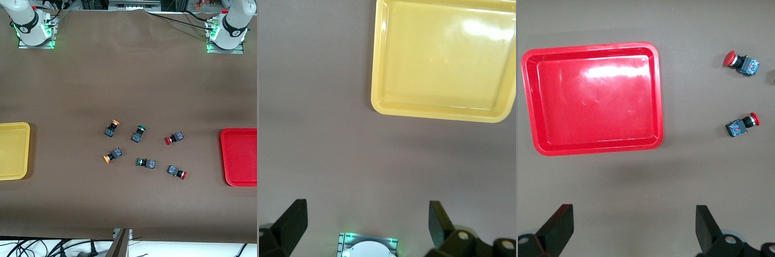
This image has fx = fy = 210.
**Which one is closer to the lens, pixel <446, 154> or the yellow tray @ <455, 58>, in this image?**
the yellow tray @ <455, 58>

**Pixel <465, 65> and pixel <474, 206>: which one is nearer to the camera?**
pixel <465, 65>

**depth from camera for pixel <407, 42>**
about 0.462 m

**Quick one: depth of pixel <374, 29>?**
about 0.451 m

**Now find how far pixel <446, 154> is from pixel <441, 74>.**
about 0.217 m

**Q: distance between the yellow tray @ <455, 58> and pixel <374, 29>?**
about 0.194 m

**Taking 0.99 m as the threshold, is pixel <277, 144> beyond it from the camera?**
nope

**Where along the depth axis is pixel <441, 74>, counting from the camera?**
about 0.488 m

